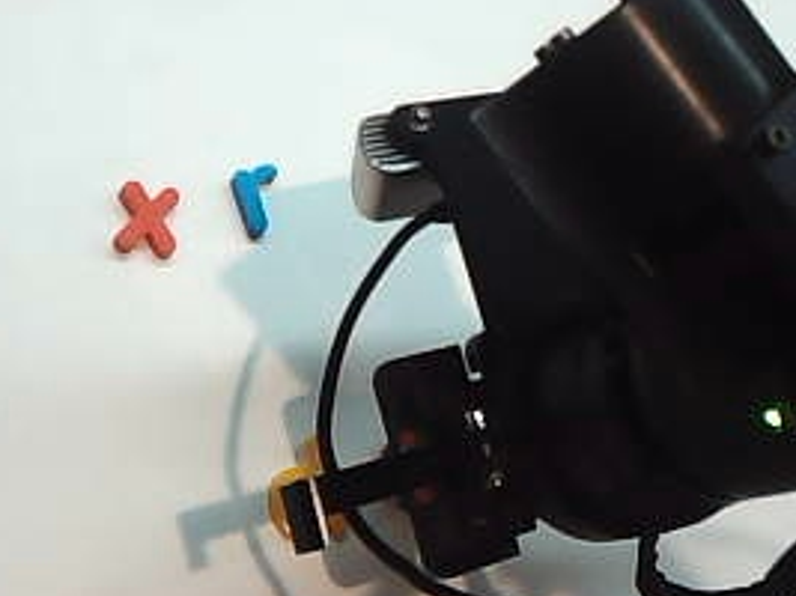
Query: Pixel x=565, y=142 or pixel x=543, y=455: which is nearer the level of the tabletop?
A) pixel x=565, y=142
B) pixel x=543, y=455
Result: B) pixel x=543, y=455
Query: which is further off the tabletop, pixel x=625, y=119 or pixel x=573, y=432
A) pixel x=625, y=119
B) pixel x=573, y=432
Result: A) pixel x=625, y=119
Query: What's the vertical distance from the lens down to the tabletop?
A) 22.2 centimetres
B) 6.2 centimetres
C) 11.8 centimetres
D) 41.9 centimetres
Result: D) 41.9 centimetres
